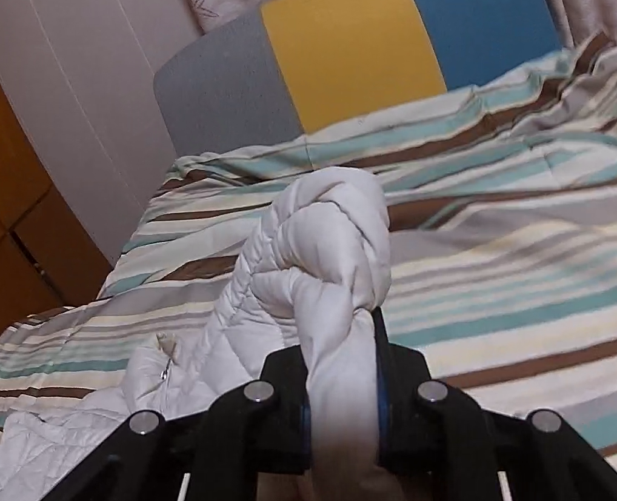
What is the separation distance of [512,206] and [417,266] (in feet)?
0.399

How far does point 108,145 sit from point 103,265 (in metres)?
0.676

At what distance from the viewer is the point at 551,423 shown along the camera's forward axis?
0.196ft

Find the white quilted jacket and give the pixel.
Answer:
(322,260)

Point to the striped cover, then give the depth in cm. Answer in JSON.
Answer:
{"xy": [583, 260], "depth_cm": 27.2}

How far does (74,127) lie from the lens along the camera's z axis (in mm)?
1330

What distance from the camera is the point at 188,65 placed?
905mm

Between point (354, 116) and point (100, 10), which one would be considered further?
point (100, 10)

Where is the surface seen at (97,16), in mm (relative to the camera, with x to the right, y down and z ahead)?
(-812, -846, 1028)

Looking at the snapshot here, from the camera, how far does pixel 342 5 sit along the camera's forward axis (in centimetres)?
77.5

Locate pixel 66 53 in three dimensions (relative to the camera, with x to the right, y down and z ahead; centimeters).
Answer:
(-99.8, -76.3, 112.1)

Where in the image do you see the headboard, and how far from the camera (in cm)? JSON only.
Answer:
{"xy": [359, 48], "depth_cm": 80.4}

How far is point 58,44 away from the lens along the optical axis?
1.096 meters

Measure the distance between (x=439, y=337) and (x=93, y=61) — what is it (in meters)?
1.502

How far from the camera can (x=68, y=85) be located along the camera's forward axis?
121.1 cm

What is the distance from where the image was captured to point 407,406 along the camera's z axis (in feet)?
0.249

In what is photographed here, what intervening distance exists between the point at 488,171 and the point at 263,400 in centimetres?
53.5

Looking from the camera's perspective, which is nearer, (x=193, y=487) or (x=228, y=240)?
(x=193, y=487)

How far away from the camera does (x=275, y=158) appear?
2.917ft
